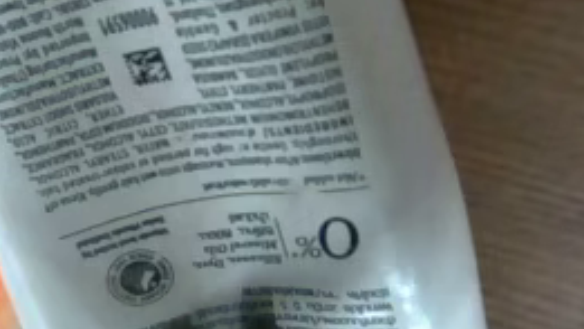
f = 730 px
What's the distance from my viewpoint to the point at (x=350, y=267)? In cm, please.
roughly 8.9 centimeters
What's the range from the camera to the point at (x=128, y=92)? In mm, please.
roughly 81 millimeters
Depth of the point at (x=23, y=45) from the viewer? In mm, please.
roughly 78 millimeters
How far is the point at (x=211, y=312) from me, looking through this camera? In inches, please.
roughly 3.7 inches
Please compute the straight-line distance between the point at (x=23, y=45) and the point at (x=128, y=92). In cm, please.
roughly 1.3 centimeters
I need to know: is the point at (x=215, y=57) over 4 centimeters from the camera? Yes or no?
yes
